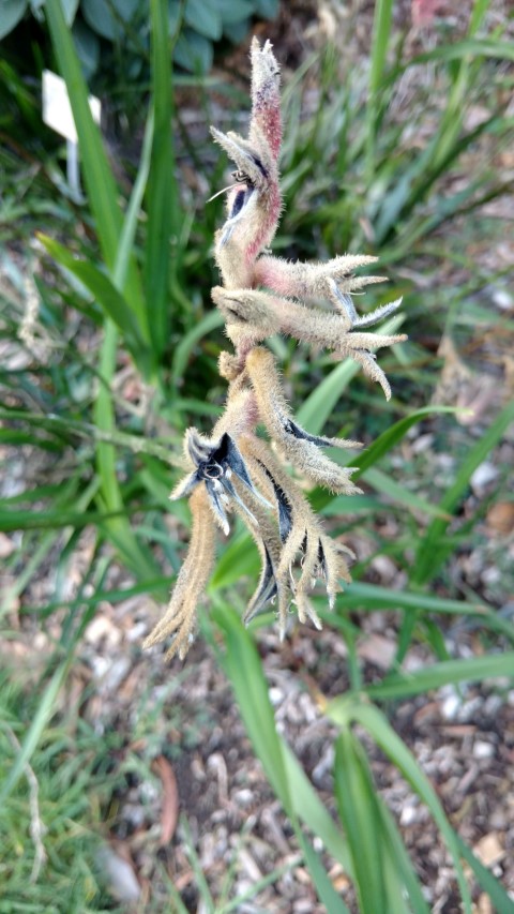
### Along the viewing direction, how far away is the white plant label at [65, 123]?
23.4 inches.

